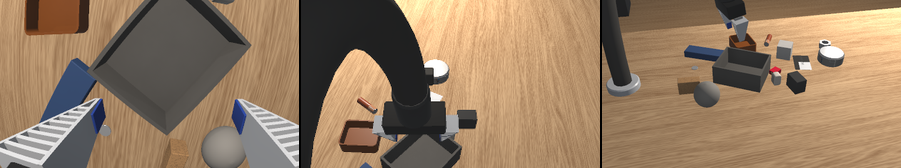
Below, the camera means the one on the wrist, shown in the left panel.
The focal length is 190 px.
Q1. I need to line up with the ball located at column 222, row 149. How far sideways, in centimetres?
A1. Best guess: 7.1cm right.

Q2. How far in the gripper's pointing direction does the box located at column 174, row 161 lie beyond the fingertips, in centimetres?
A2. Roughly 8.2cm ahead of the tips.

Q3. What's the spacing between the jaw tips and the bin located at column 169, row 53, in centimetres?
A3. Estimated at 14.4cm.

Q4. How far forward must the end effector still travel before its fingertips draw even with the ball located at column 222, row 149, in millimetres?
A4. 71mm from the fingertips.

